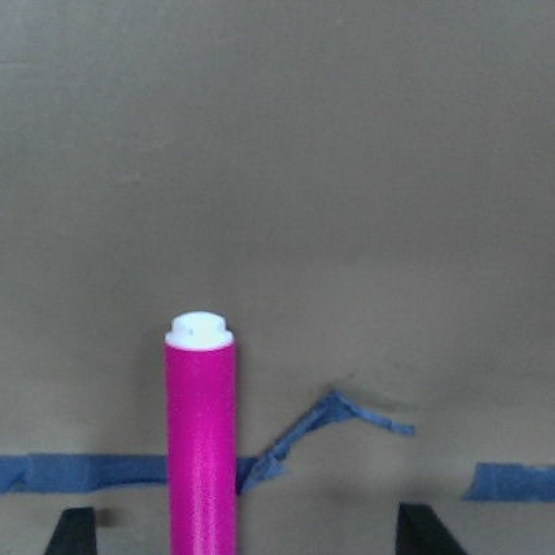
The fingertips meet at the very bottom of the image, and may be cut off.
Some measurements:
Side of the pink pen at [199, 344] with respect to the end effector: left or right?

left

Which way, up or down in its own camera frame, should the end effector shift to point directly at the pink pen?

up

